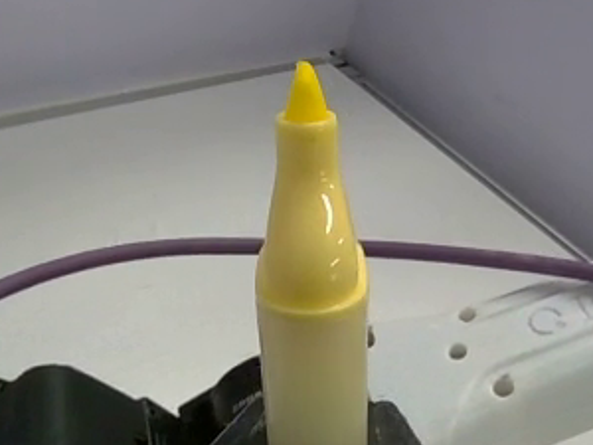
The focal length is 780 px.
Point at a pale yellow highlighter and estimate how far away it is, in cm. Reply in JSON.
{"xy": [313, 267], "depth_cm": 9.2}
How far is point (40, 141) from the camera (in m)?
0.75
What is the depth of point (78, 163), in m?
0.74
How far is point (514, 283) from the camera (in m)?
0.82
